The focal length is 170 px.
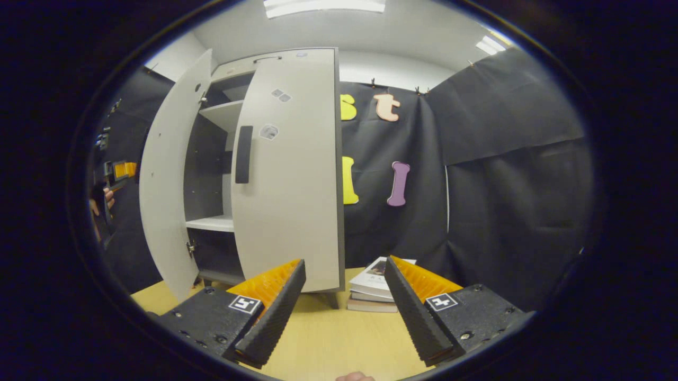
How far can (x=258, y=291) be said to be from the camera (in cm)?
8.5

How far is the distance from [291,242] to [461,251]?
962mm

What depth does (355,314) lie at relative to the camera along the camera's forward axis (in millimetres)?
432

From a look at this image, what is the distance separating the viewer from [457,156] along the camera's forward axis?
0.800m

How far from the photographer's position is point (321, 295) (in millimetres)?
554

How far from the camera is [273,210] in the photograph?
36.0 cm

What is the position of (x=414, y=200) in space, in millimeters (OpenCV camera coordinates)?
(449, 42, 950)

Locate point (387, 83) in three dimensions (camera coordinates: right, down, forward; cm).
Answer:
(36.1, -95.8, 98.6)

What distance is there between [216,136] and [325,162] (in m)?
0.542

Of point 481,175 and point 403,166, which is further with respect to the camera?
point 403,166

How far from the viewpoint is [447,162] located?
0.883 metres

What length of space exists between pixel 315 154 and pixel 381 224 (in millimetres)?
713

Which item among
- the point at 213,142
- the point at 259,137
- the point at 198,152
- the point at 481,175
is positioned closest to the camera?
the point at 259,137

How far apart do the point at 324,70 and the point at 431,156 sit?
823mm

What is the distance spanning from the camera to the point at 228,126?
0.555 metres

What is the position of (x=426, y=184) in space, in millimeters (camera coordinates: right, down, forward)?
(520, -70, 928)

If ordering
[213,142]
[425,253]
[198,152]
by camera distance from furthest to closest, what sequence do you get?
[425,253] > [213,142] > [198,152]

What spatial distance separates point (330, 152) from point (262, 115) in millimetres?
202

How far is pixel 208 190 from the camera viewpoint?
0.534 m

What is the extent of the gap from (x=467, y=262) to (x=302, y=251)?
945mm

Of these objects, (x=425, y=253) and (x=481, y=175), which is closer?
(x=481, y=175)

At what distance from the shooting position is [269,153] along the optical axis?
35.0 cm

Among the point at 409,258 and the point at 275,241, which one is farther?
the point at 409,258
